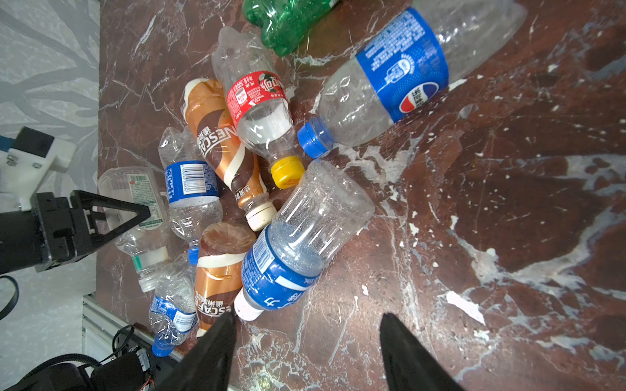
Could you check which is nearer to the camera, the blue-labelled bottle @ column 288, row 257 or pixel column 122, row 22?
The blue-labelled bottle @ column 288, row 257

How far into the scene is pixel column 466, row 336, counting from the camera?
About 163 mm

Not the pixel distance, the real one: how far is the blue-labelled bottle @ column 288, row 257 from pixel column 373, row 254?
About 79 mm

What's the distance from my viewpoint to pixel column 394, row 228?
About 189 mm

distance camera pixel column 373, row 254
About 197 mm

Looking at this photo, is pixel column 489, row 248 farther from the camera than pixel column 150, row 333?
No

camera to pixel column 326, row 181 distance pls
About 156 mm

